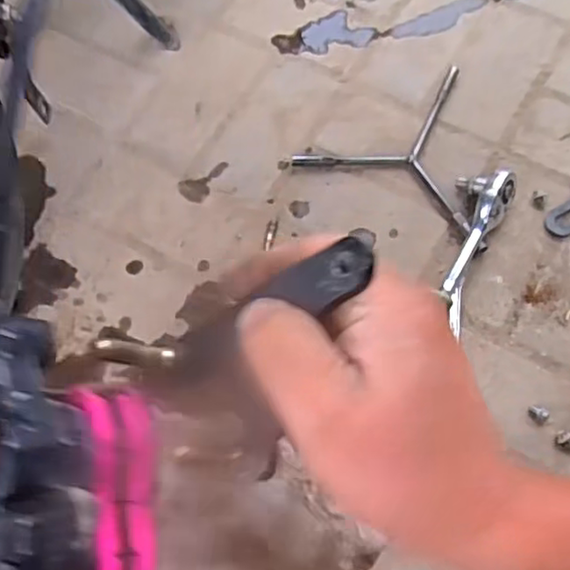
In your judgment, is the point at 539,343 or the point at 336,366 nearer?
the point at 336,366

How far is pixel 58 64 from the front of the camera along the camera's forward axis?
0.830 metres

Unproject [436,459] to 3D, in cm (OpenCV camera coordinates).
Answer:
(4.5, 5.2, 18.4)

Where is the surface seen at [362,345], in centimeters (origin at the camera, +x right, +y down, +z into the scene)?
(2.4, 1.9, 19.4)

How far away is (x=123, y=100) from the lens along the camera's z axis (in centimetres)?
81.8

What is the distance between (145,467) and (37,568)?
4.7cm

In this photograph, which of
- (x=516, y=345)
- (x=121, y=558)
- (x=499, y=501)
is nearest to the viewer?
(x=499, y=501)

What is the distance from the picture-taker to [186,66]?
829mm

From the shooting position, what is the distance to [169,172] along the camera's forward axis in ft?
2.524

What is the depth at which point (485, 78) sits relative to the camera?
2.480ft

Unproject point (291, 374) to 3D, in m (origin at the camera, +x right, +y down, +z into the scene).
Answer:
(0.002, 0.027, 0.193)

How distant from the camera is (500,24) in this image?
78.3cm

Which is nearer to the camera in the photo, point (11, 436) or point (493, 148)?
point (11, 436)

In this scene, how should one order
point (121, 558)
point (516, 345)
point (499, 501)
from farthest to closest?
point (516, 345) > point (121, 558) > point (499, 501)

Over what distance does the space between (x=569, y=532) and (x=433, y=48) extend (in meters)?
0.697

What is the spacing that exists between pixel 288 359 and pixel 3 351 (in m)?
0.094

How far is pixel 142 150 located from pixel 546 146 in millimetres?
471

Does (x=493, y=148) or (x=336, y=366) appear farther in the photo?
(x=493, y=148)

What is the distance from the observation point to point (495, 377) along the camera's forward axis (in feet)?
2.043

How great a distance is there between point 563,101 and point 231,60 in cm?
40.2

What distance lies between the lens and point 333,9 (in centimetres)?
83.2

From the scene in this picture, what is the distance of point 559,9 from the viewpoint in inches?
31.01

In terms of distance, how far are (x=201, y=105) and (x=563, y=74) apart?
1.423 ft
